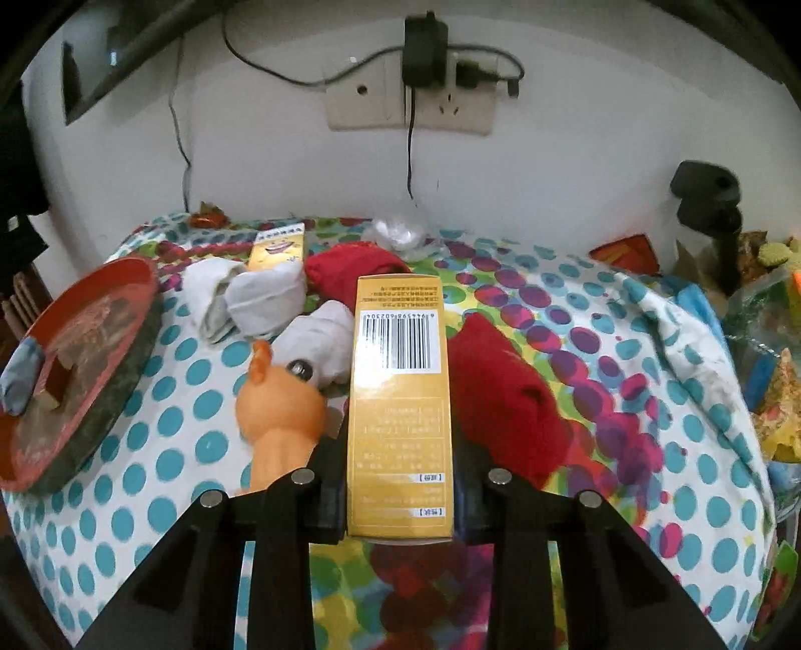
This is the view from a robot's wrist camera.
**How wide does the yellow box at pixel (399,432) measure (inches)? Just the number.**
1.1

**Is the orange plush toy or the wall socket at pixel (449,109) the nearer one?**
orange plush toy

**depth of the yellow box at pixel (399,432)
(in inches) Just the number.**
3.3

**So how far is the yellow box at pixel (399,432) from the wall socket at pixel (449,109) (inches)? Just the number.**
11.4

